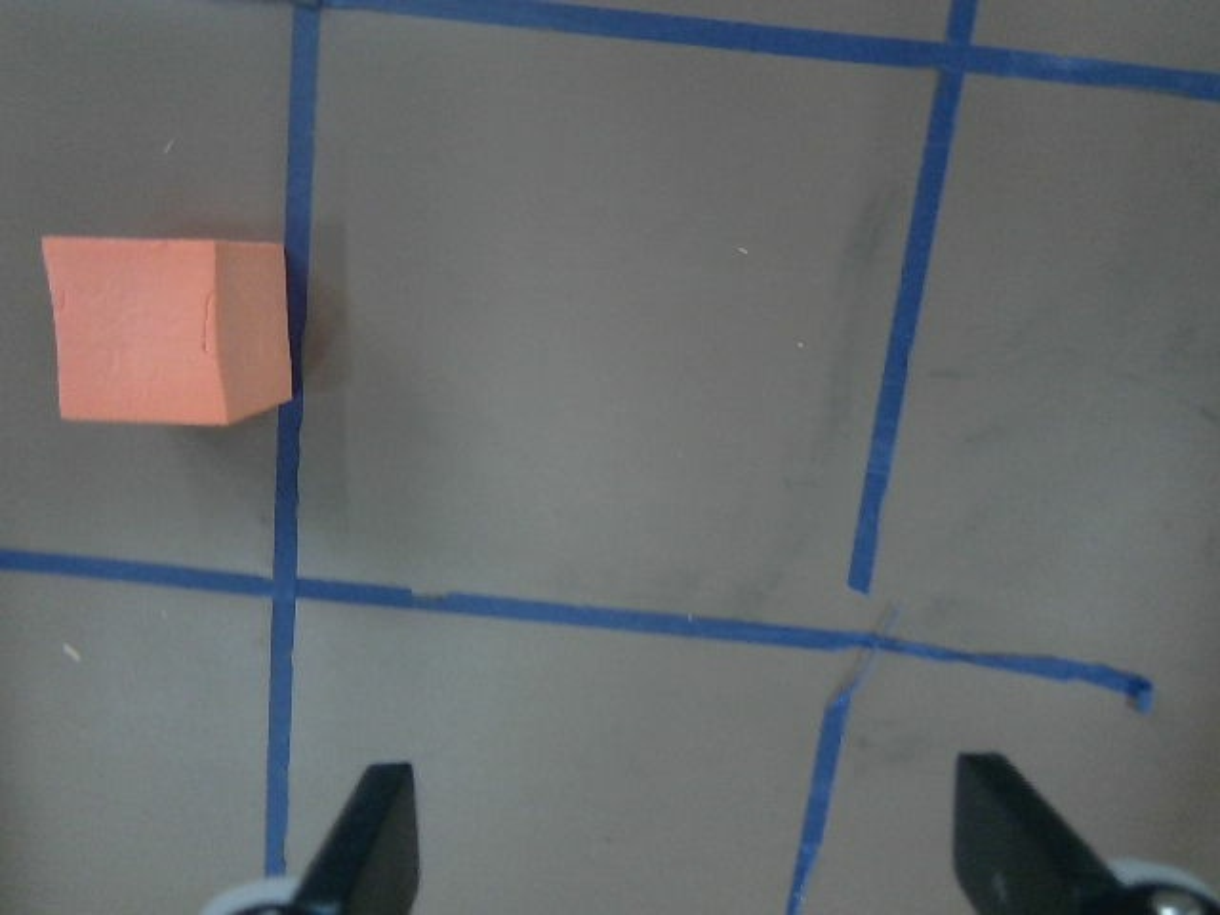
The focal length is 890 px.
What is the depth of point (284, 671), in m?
0.39
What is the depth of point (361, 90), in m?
0.33
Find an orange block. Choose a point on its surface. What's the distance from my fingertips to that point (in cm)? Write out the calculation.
Where the fingertips would meet: at (679, 779), depth: about 16.0 cm
Orange block: at (172, 325), depth: about 29.4 cm
Forward = object depth - fingertip depth = 29.4 - 16.0 = 13.4 cm
Right of the fingertips: about -15.8 cm
Down from the fingertips: about -10.3 cm
Distance = sqrt(forward^2 + right^2 + down^2) = sqrt(13.4^2 + (-15.8)^2 + (-10.3)^2) = 23.1 cm
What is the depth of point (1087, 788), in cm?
39.5
